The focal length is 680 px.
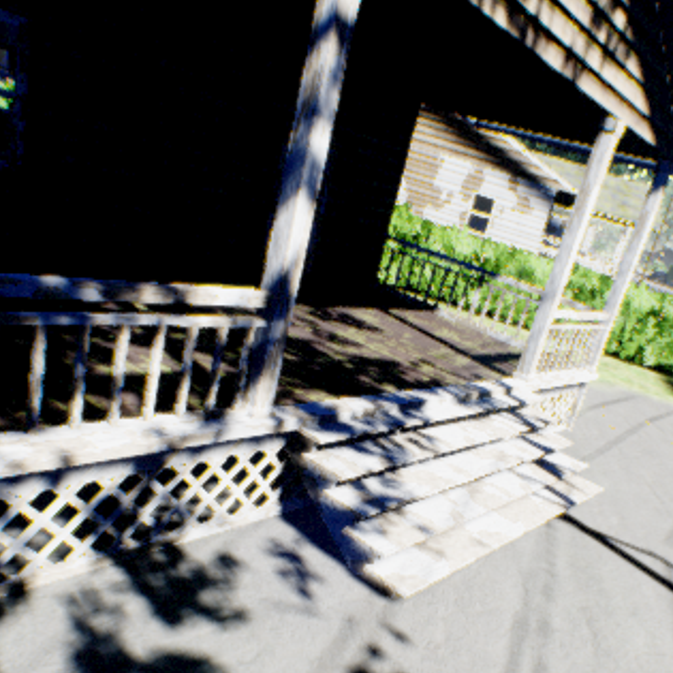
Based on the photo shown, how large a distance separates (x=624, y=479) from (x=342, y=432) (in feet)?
18.9

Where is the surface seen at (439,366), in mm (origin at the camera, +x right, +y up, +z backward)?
(1417, -445, -9221)

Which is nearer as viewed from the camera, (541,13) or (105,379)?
(105,379)

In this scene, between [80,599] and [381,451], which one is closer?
[80,599]

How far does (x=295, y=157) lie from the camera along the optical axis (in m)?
5.18

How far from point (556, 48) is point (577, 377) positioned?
5194 mm

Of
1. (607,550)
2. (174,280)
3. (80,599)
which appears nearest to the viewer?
(80,599)

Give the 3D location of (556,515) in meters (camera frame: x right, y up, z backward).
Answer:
(2.65, -2.16, -7.73)

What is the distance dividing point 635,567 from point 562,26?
5525mm

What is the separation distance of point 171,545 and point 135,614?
91cm

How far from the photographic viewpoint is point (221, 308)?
9235 mm

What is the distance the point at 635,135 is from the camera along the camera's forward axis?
925 centimetres

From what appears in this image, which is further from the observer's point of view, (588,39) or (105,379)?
(588,39)

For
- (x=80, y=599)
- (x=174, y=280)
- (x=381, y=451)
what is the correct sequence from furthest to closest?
(x=174, y=280) → (x=381, y=451) → (x=80, y=599)

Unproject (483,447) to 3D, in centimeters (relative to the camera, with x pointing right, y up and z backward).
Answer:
(173, -131, -771)

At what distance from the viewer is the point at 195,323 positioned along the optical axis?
4928mm

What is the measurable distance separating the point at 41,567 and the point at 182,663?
1.34 metres

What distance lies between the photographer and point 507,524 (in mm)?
6756

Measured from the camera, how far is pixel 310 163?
16.9 feet

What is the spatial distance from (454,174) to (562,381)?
1970 cm

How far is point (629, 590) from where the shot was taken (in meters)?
6.30

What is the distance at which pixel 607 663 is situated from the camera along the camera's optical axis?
503cm

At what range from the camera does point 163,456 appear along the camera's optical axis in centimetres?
513
